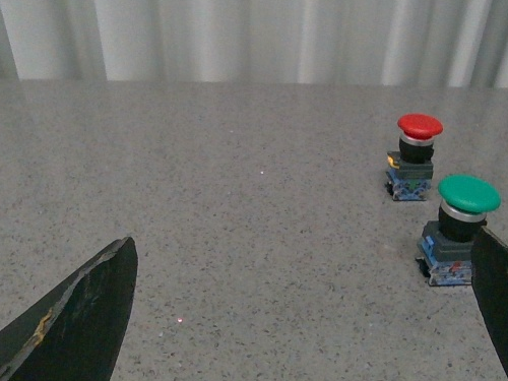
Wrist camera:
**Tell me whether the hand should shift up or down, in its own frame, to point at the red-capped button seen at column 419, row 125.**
down

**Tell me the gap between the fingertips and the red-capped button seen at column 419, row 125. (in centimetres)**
29.0

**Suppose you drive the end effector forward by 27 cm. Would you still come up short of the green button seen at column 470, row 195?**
no

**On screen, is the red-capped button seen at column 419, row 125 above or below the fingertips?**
above

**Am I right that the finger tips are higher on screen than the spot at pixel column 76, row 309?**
yes

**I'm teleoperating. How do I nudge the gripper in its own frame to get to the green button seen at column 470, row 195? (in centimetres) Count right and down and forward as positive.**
13.0, 8.3, 14.1

